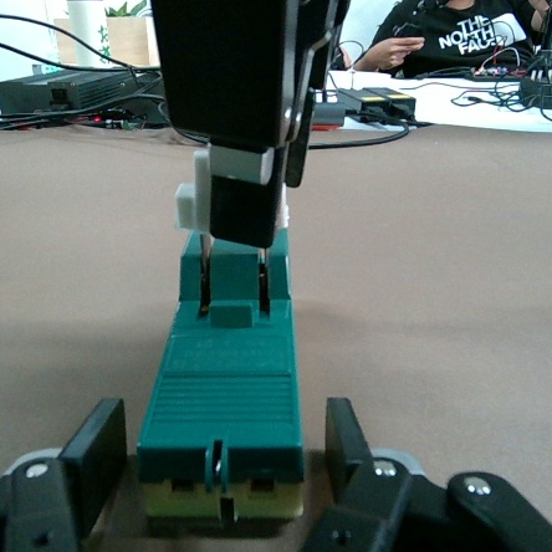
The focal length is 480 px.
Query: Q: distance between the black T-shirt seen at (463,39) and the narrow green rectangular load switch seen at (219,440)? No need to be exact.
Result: About 153 cm
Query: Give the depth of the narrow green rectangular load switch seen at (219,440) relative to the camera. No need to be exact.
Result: About 12 cm
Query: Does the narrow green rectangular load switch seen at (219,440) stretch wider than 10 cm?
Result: No
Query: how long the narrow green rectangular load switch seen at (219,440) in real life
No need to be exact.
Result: About 9 cm
